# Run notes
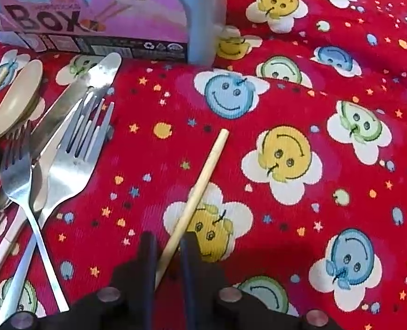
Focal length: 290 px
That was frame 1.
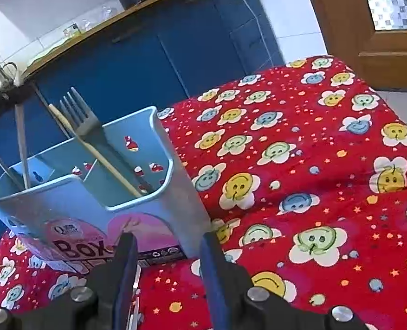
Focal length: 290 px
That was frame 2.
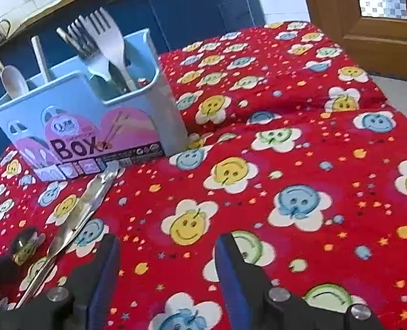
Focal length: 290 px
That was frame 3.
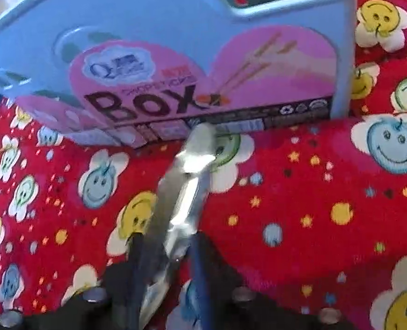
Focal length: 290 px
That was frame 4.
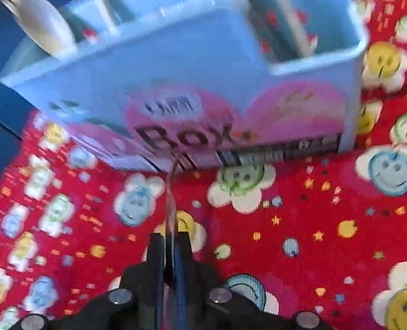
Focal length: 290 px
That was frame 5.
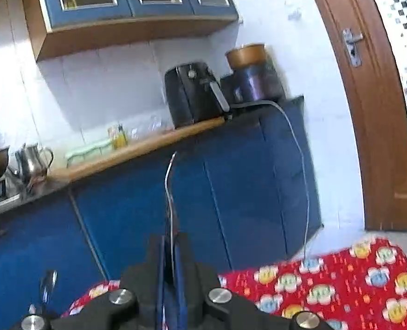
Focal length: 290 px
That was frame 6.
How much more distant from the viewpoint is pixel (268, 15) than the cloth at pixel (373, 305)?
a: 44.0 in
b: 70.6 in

a

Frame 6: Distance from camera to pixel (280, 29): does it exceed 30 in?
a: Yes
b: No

a

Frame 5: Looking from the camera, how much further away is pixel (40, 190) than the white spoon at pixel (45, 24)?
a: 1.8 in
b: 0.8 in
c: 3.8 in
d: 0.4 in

c

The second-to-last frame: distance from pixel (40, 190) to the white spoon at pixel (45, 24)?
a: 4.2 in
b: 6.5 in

b

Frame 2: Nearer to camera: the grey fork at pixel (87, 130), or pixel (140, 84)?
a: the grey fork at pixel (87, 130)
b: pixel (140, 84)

a

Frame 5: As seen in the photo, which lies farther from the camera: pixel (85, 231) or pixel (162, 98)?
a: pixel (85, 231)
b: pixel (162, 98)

a

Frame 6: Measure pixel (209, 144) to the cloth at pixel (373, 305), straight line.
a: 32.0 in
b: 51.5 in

a

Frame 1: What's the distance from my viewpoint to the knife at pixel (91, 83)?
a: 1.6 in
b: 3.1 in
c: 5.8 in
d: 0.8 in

c

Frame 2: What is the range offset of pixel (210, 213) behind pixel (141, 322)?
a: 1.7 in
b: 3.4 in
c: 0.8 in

b

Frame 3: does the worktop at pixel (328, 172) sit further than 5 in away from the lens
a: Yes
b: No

a

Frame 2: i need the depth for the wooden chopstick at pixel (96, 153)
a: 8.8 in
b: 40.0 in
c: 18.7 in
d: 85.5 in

a

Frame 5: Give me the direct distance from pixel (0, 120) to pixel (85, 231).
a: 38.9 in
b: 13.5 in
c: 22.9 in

c

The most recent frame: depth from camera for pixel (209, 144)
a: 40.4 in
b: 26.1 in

a

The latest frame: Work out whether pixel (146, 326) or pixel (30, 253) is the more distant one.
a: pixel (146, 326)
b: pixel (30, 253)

b

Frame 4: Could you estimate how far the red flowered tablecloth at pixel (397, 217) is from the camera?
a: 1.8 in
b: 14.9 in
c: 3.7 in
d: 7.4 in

c

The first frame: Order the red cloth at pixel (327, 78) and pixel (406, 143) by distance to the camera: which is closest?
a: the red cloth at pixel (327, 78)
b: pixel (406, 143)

b

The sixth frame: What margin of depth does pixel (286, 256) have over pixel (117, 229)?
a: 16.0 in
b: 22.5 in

b

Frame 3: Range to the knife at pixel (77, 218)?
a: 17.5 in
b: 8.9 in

b

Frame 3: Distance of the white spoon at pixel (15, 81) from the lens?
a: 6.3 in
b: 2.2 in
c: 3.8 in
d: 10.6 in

d

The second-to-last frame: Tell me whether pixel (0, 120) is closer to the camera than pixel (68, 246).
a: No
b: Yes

a

